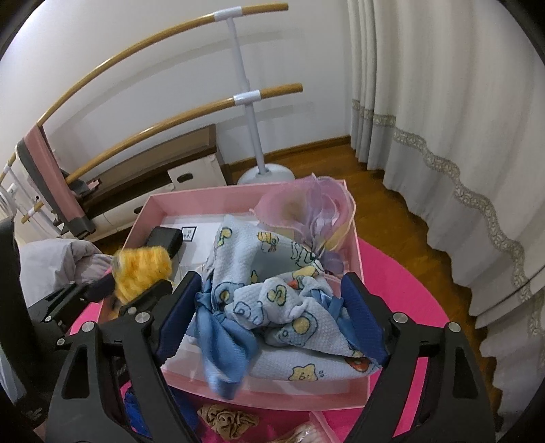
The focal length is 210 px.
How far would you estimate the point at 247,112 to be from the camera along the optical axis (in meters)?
1.00

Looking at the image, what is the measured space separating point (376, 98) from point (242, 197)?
1104mm

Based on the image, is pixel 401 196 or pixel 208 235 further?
pixel 401 196

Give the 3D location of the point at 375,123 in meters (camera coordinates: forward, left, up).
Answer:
(1.015, -0.612, 0.564)

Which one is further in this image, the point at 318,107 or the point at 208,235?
the point at 318,107

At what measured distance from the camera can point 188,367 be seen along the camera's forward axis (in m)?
0.17

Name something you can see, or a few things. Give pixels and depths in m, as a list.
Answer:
- bright pink round table [409,293]: 0.182 m
- light blue waffle-textured cloth [273,283]: 0.100 m
- glossy blue satin ribbon [221,344]: 0.086 m

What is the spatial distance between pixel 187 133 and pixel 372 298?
4.627ft

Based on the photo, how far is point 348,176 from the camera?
4.513 feet

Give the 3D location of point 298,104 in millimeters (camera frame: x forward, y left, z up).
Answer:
(1305, -199, 810)

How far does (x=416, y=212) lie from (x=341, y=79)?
1.03 m

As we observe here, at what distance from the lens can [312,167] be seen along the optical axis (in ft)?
4.89

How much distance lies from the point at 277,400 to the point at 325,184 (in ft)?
0.66

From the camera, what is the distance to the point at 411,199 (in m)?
1.01

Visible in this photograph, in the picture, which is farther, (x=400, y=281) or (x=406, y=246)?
(x=406, y=246)

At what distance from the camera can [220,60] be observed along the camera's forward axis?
93.9 centimetres

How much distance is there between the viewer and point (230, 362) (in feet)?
0.27

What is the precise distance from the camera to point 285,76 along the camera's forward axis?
1.12 m
